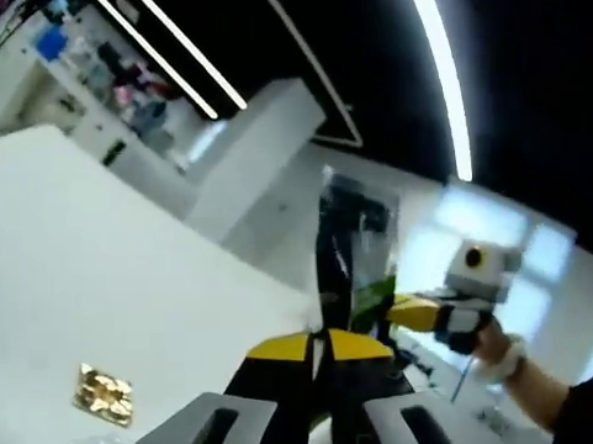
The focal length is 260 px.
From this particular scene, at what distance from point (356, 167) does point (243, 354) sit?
10.164 ft

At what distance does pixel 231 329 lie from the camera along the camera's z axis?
0.549m

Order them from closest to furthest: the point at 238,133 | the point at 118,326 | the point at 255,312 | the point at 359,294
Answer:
the point at 359,294
the point at 118,326
the point at 255,312
the point at 238,133

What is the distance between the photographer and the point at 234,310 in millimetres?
675

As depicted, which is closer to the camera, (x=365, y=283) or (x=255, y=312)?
(x=365, y=283)

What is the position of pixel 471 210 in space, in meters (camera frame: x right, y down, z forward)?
(1.829, -0.121, 2.305)

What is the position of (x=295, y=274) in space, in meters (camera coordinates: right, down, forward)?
(-0.015, 0.584, 2.887)

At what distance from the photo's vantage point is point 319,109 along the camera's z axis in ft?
9.911

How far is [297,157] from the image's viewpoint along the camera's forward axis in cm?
383.3

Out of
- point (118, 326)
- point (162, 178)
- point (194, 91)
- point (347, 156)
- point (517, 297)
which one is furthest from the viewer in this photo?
point (194, 91)

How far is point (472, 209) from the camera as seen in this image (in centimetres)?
230.1

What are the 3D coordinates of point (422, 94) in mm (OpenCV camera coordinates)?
(1252, -1292, 2197)

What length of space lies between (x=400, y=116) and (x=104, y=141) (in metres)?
2.959

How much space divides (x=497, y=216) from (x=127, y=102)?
5.367m

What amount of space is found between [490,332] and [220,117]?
5.400 metres

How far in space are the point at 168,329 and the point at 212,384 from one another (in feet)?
0.387

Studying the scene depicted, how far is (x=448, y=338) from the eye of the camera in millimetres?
246

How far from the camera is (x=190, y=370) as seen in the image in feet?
1.045

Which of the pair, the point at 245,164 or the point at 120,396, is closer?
the point at 120,396

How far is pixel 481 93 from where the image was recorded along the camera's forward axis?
1.642 metres

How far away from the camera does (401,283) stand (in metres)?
2.314

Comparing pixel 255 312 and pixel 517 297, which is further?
pixel 517 297

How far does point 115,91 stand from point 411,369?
5053 millimetres
